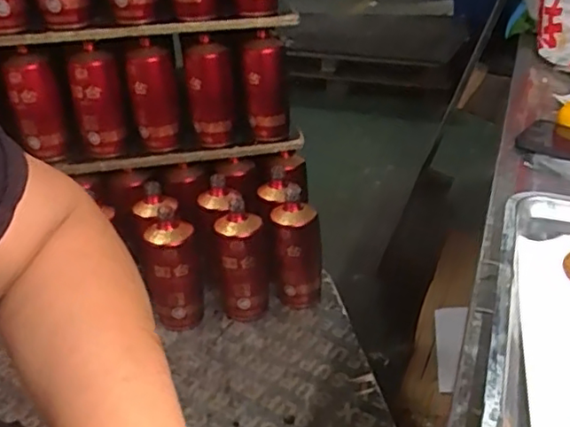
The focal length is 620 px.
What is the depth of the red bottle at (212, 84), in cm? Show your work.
Opposite edges: (203, 34), (216, 148)
Actual span ≈ 20.6 cm
Span in pixels = √((216 − 203)² + (148 − 34)²) = 115 px
Depth = focal length × actual span / span in pixels = 620 × 20.6 / 115 = 111.1 cm
